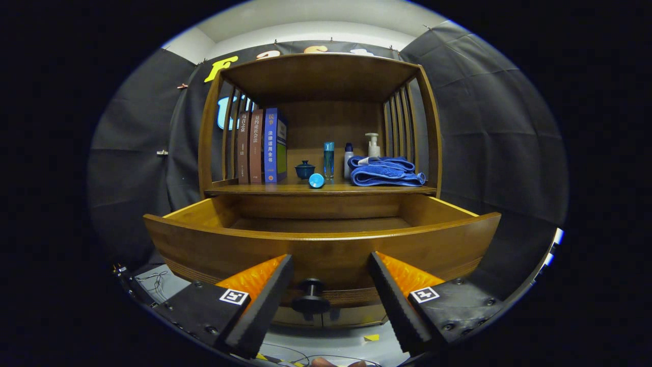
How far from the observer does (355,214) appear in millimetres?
441

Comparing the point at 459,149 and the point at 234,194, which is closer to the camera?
the point at 234,194

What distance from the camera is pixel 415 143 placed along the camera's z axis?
0.40 metres

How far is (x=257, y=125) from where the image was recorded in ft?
1.47

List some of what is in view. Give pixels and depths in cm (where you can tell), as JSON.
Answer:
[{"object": "small blue lidded cup", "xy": [305, 169], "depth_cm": 53.8}, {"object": "folded blue towel", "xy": [384, 172], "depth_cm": 36.1}, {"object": "dark round knob", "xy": [311, 295]}, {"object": "countertop", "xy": [356, 189], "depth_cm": 32.4}, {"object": "pump bottle", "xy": [373, 146], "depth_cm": 55.8}, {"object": "wooden cabinet", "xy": [318, 127], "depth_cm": 62.2}]

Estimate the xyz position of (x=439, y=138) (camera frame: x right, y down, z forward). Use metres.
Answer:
(0.243, -0.132, 0.295)

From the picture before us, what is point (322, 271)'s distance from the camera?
13.9 centimetres

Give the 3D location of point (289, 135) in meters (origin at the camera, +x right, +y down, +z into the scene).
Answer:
(-0.161, -0.252, 0.620)

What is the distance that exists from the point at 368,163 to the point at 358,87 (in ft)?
1.14

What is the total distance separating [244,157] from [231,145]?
0.06 meters

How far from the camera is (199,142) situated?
279 mm

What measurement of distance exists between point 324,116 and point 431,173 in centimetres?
48.4

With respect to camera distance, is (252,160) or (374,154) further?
(374,154)

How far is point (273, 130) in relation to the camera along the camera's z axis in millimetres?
458

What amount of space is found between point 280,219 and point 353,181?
23.2 cm

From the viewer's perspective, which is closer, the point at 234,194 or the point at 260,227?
the point at 234,194

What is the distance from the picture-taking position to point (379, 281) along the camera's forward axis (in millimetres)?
105

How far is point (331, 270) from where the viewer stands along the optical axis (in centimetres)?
13.9
